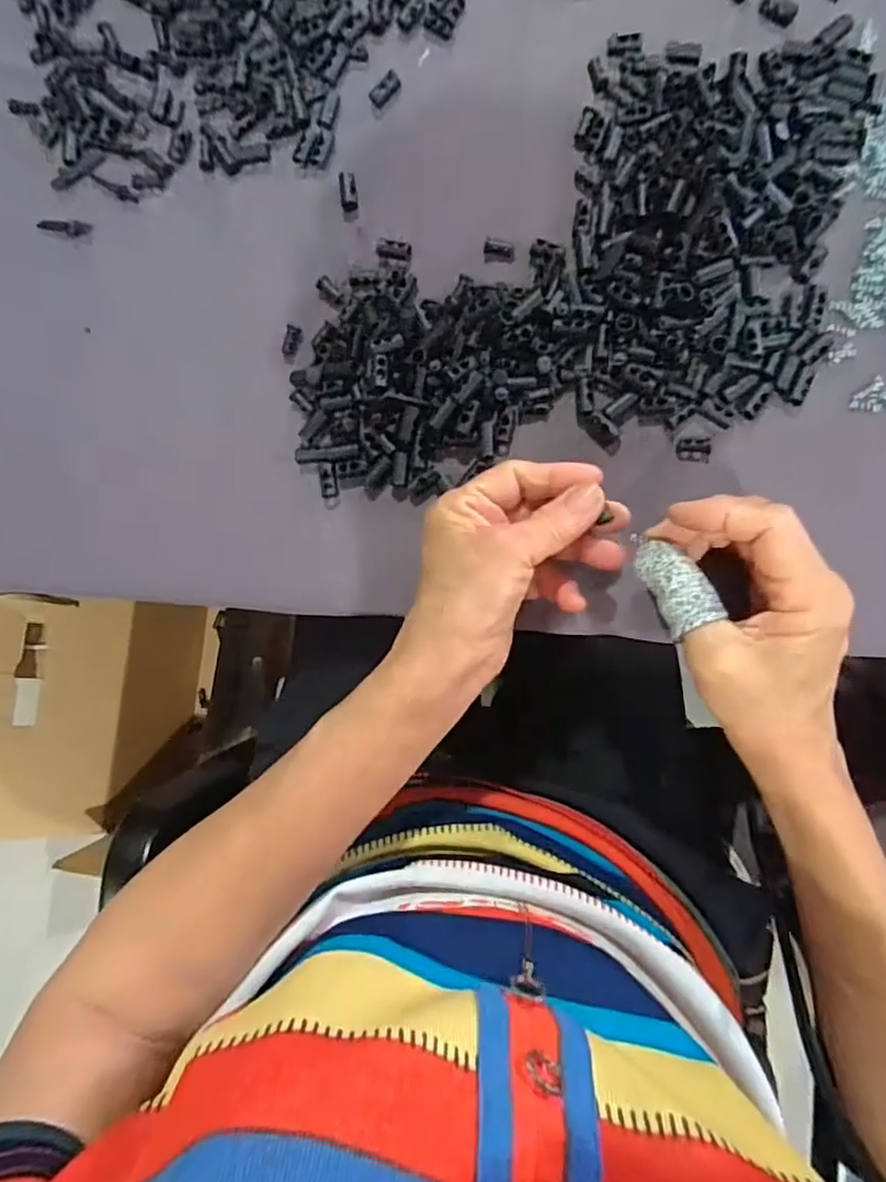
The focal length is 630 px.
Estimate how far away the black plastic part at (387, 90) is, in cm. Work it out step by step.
Opposite edges: (398, 75), (372, 105)
Physical size: about 2.2 cm
Apparent size = sqrt((398 - 372)^2 + (105 - 75)^2) = 40 px
Distance from the camera = focal length * physical size / apparent size = 630 * 2.2 / 40 = 34.6 cm
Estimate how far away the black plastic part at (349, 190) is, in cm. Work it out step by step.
Opposite edges: (346, 171), (350, 214)
Physical size: about 2.4 cm
Apparent size = sqrt((350 - 346)^2 + (214 - 171)^2) = 43 px
Distance from the camera = focal length * physical size / apparent size = 630 * 2.4 / 43 = 35.2 cm
